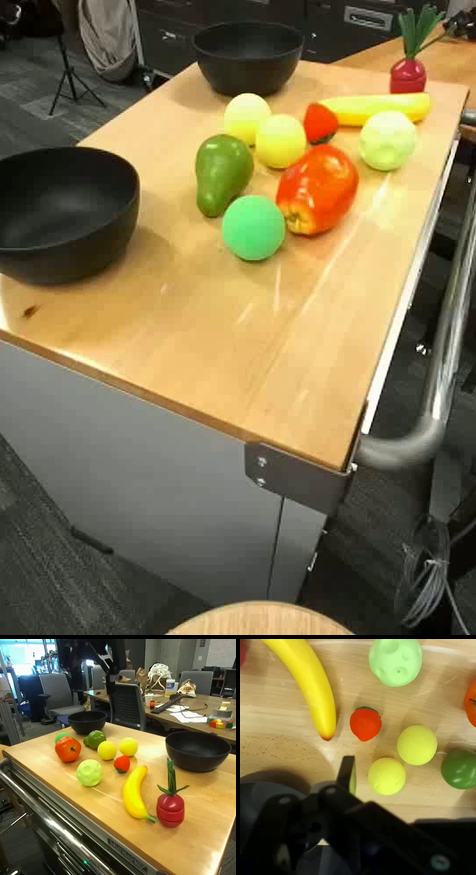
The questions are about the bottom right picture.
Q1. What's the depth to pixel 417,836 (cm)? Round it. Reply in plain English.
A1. Estimated at 7 centimetres.

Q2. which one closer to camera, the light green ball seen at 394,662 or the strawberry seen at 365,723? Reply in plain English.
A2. The light green ball is closer.

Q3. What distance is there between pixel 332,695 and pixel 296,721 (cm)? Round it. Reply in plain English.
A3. I'd say 7 centimetres.

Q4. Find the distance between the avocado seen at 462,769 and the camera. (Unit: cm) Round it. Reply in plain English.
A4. Around 35 centimetres.

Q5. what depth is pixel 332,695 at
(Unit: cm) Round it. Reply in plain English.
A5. 33 centimetres or so.

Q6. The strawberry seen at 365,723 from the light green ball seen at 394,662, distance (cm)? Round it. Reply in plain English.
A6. Somewhere around 8 centimetres.

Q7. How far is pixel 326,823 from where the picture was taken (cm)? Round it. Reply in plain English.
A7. Around 11 centimetres.

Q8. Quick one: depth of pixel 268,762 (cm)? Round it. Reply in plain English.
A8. About 40 centimetres from the camera.

